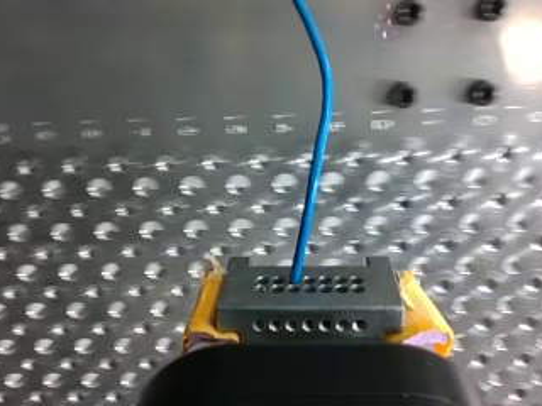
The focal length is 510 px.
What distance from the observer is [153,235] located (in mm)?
231

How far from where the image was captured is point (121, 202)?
0.744 ft

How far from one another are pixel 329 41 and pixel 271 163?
5.3cm

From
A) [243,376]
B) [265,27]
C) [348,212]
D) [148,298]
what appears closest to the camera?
[243,376]

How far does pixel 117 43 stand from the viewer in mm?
205

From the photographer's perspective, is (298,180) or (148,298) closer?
(298,180)

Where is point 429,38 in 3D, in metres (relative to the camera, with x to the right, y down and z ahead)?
(0.060, -0.062, 0.192)

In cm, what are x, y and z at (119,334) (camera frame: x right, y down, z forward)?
(-7.3, 6.3, 24.9)

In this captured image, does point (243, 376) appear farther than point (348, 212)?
No

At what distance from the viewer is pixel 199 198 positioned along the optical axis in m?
0.223

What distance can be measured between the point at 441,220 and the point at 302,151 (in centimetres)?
6.7

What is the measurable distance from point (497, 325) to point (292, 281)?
0.152 metres

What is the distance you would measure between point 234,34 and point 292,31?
22 mm

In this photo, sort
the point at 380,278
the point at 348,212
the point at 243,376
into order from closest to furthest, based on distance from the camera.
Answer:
the point at 243,376 < the point at 380,278 < the point at 348,212

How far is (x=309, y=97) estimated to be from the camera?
204 mm

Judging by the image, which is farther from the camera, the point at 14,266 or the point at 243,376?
the point at 14,266

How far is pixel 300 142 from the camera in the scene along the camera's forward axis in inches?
8.27

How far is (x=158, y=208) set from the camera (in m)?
0.226

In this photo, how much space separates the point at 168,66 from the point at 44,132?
6.1cm

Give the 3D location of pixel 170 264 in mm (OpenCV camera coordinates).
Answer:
(-46, 28, 234)

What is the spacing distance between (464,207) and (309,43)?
0.307 feet

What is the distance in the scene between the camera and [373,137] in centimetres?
20.6

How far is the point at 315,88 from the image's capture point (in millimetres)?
202
